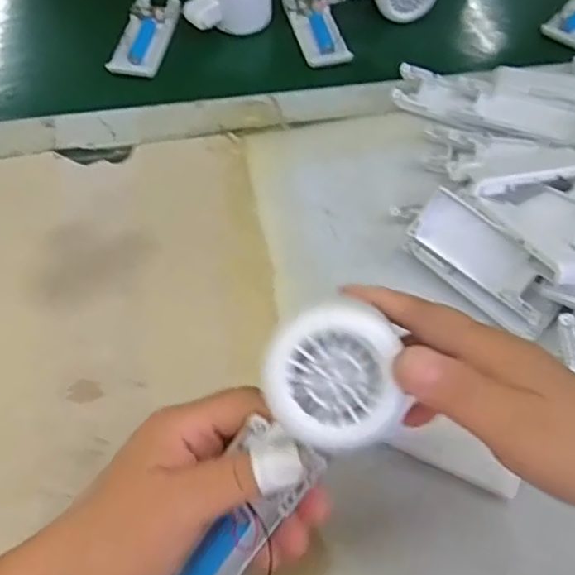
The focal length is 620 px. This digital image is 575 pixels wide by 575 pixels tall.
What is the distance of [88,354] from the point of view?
40.9 centimetres

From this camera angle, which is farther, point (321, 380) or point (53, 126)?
point (53, 126)

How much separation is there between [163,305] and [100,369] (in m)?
0.06

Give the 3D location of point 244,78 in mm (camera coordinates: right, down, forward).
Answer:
(-42, -207, 618)

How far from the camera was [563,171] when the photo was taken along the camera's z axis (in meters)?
0.43

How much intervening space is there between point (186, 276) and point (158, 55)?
25.3cm

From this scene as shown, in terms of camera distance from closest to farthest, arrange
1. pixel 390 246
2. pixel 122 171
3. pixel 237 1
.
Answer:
pixel 390 246 → pixel 122 171 → pixel 237 1

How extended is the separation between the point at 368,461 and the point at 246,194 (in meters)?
0.22

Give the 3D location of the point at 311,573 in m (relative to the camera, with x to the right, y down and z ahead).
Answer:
(0.013, 0.158, 0.340)

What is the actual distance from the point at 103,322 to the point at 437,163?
277 millimetres

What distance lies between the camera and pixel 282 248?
0.45 meters

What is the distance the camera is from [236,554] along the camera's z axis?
284 mm

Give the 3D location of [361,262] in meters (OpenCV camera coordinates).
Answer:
(0.053, -0.018, 0.447)

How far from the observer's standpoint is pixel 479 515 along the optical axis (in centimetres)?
35.7

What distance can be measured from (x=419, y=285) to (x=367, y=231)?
59 mm

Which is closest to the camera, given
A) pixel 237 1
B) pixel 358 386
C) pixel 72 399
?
pixel 358 386

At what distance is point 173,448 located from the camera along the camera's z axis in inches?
9.89

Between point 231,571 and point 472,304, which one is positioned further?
point 472,304

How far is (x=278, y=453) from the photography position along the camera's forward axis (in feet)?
0.82

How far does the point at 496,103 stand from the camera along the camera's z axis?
1.632 feet

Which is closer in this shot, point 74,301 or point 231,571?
point 231,571

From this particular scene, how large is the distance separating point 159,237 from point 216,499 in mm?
257

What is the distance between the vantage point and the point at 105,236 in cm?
46.3
